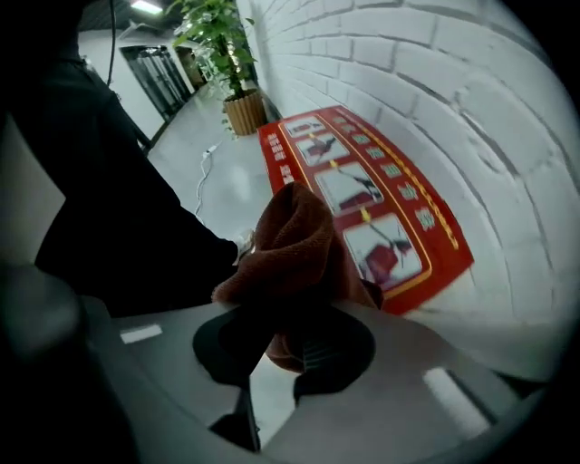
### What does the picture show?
A gripper holds a brown cloth in front of a red instruction sign by a white brick wall, with a person in dark clothing on the left and a potted plant in the background.

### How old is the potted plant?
I can't tell the plant's age from the photo.

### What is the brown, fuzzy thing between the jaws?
A brown cloth or towel.

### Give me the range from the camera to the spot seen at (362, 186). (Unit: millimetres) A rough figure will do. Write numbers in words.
one hundred thirty-four millimetres

